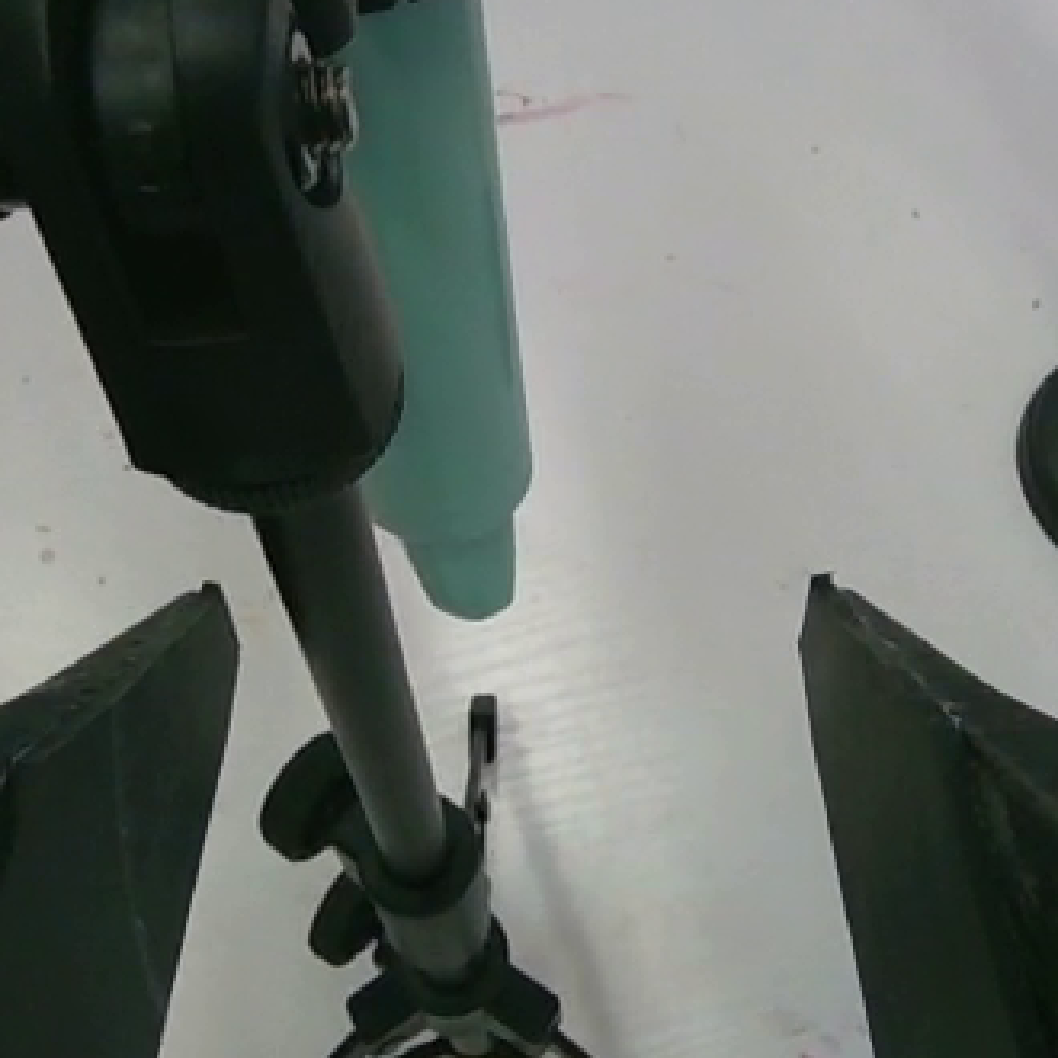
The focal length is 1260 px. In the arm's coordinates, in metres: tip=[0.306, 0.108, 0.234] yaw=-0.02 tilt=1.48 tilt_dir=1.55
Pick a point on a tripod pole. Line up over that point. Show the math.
Tripod pole: at (360, 678)
Spot straight below the gripper: (527, 1016)
Gap right in the image ≈ -0.017 m
Gap up in the image ≈ -0.010 m (measured in the arm's xy plane; from this camera angle, the point appears above the landing spot)
Image right, in the arm's axes = (cos(yaw), sin(yaw)) = (cos(-0.02), sin(-0.02)) = (1.000, -0.020)
Image up, in the arm's axes = (-sin(yaw), cos(yaw)) = (0.020, 1.000)
Move = gap right × image right + gap up × image up = -0.017 × (1.000, -0.020) + (-0.010) × (0.020, 1.000) = (-0.017, -0.010) m
Target = tip + move = (0.306, 0.108) + (-0.017, -0.010) = (0.289, 0.098) m
Length of the move = √((-0.017)² + (-0.010)²) = 0.01972 m
Lined up to begin with (within 0.02 m)? 0.01972 < 0.02, so yes
